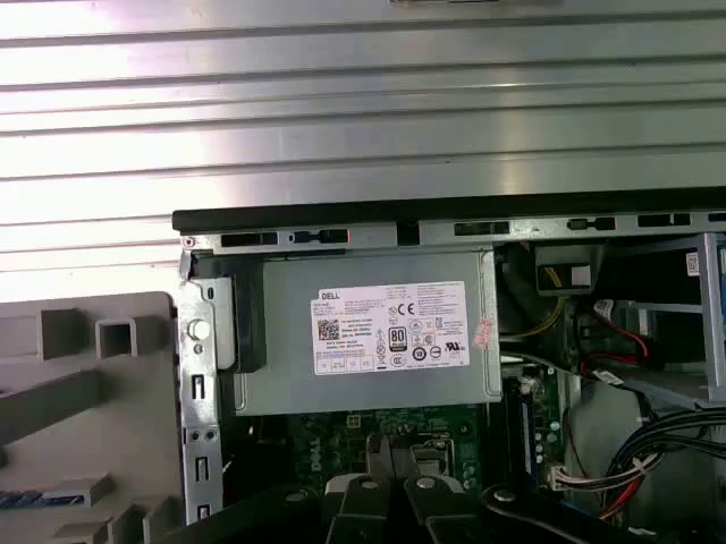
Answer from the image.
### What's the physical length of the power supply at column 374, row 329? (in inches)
4.4 in

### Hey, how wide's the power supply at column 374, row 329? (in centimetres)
7.7 cm

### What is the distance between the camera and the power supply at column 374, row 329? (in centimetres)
22.4 cm

